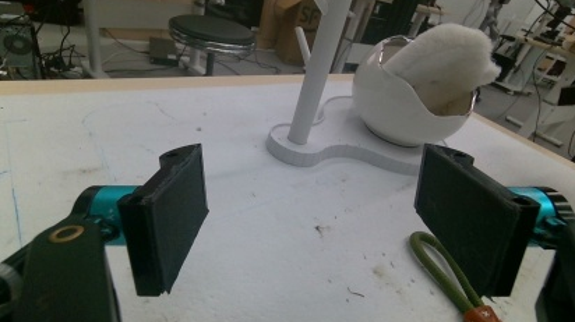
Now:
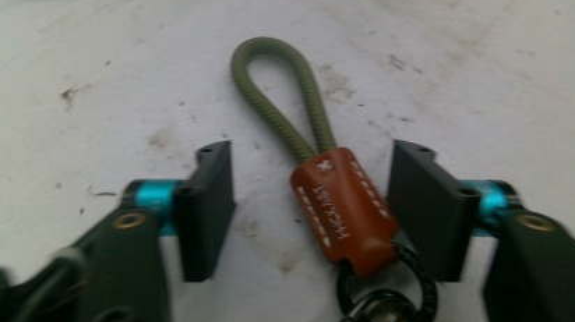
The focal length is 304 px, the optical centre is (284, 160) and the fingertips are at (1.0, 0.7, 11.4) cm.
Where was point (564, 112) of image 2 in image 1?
out of view
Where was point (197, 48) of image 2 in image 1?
[382, 224]
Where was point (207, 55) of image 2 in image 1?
[389, 230]
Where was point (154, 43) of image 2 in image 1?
[358, 214]
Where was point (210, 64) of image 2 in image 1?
[392, 237]
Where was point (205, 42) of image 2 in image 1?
[385, 223]
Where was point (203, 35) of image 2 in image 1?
[382, 218]
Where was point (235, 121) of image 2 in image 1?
[416, 274]
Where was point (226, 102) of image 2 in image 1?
[408, 261]
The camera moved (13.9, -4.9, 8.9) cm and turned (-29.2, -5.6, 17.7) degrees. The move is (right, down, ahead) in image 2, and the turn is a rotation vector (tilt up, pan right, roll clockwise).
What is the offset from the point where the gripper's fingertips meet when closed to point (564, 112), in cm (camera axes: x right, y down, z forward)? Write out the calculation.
Same point in image 1: out of view, so can't triangulate
Depth ≈ 12.0 cm
Right of the camera = (x − centre x) × depth / focal length = (564 − 284) × 12.0 / 304 = 11.1 cm
Down from the camera = (y − centre y) × depth / focal length = (112 − 160) × 12.0 / 304 = -1.9 cm
From the fingertips = (right, down, depth) − fingertips = (11.1, -1.9, 12.0) − (1.0, 0.7, 11.4) = (10.1, -2.6, 0.6) cm
Between the fingers? no
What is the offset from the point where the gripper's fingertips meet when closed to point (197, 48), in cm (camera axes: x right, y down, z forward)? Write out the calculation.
Same point in image 1: (382, 224)
Lens distortion: small
Without the rotation = (382, 224) rotated by (29.2, 5.6, -17.7) degrees = (413, 25)
Disparity in x = 413 − 197 = 216 px
Pixels from centre = 413 − 284 = 129 px
Depth = (focal length × move right − pixels from centre × move ahead) / disparity = (304 × 13.9 − 129 × 8.9) / 216 = (4225.6 − 1148.1) / 216 = 3077.5 / 216 = 14.2 cm
Right of the camera = (x − centre x) × depth / focal length = (197 − 284) × 14.2 / 304 = -4.1 cm
Down from the camera = (y − centre y) × depth / focal length = (48 − 160) × 14.2 / 304 = -5.2 cm
From the fingertips = (right, down, depth) − fingertips = (-4.1, -5.2, 14.2) − (1.0, 0.7, 11.4) = (-5.1, -5.9, 2.8) cm
Between the fingers? no
